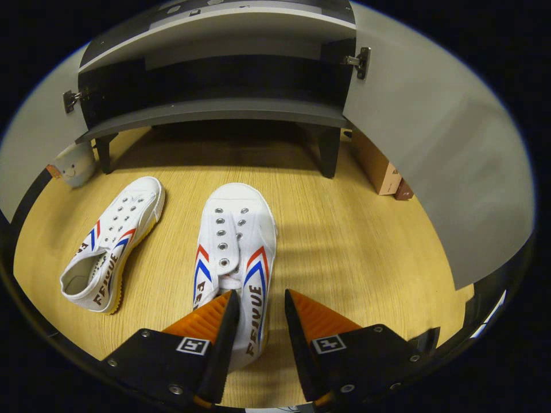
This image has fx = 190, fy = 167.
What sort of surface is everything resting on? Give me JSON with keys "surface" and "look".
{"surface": "floor", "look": "light yellowish-brown wood"}
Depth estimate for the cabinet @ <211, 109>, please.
It's roughly 7.6 inches from the lens.
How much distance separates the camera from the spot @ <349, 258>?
Estimated at 7.9 inches.
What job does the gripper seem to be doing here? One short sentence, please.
It seems to be picking up a shoe, perhaps to put the pair away in the open cabinet.
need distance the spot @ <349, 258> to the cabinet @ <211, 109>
Around 10.7 inches, point to point.
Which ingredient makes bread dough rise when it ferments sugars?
Yeast
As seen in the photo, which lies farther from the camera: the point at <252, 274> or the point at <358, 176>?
The point at <358, 176> is the farther one.
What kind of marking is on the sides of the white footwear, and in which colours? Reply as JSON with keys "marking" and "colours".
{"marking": "angled stripes", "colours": ["red", "blue"]}
